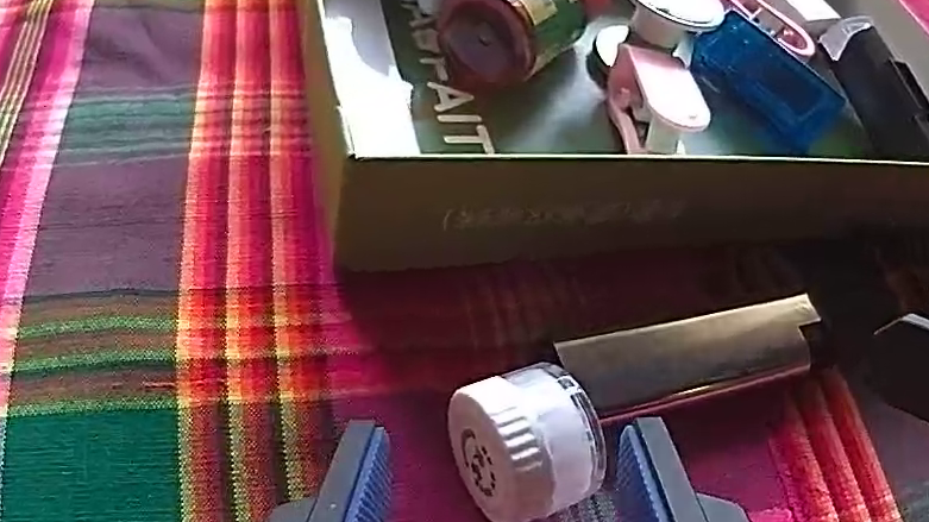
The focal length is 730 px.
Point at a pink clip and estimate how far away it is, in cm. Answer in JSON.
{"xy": [656, 99], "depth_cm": 18.4}
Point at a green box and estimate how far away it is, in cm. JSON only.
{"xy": [405, 207], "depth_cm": 14.5}
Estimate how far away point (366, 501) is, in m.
0.10
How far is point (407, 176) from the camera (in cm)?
13.8
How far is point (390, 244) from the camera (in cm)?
15.2
